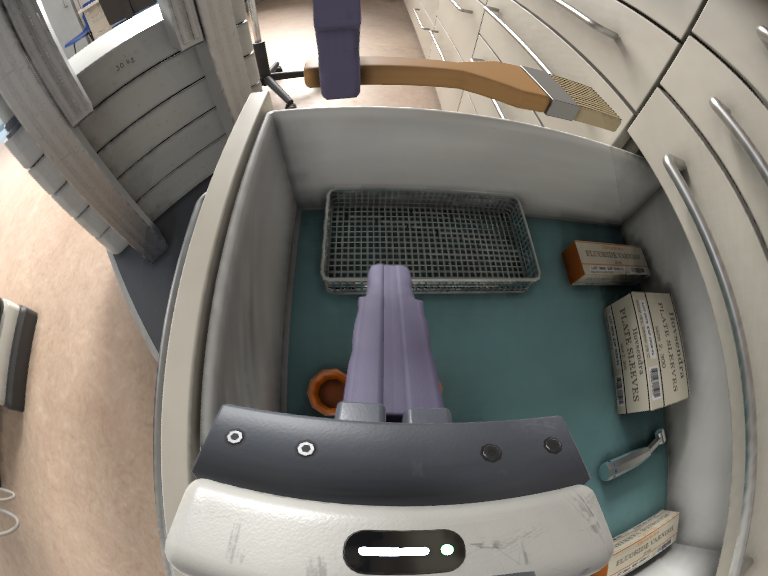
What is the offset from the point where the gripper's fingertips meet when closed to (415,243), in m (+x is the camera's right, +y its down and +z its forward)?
(0.028, -0.038, 0.128)

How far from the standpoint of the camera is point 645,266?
0.908ft

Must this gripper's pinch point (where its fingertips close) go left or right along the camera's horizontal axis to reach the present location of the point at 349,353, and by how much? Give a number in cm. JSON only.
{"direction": "left", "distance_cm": 3.2}

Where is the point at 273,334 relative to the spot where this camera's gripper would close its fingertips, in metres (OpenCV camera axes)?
(-0.089, 0.041, 0.059)

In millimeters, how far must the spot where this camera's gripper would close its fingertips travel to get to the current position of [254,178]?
109

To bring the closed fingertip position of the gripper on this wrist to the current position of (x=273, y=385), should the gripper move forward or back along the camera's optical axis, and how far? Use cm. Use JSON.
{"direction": "forward", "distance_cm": 5.1}

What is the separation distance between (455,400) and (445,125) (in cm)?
22.5

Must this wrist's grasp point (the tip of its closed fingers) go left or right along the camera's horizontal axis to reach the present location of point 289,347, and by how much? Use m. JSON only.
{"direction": "left", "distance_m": 0.084}

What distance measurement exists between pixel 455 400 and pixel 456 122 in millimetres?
227

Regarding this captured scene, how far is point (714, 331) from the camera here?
183 millimetres

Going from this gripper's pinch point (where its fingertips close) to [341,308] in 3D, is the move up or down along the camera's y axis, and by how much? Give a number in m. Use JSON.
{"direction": "down", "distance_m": 0.023}

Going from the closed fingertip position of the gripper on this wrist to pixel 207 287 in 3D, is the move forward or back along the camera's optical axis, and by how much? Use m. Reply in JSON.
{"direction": "back", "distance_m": 0.032}

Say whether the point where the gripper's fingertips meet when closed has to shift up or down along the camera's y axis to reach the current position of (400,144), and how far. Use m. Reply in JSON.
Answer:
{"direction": "up", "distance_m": 0.115}

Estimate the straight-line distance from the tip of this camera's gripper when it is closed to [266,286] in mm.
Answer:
99

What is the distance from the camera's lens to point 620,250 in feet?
0.924

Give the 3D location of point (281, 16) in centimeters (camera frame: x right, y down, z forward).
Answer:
(-80.5, -213.3, 164.6)

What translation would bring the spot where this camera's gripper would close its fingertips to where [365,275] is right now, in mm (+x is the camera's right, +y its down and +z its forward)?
(-20, -6, 114)

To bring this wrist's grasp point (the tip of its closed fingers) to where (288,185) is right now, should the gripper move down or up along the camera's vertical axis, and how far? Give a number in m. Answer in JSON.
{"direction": "up", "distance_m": 0.091}

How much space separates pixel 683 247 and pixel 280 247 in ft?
1.407

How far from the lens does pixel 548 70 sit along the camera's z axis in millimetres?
292
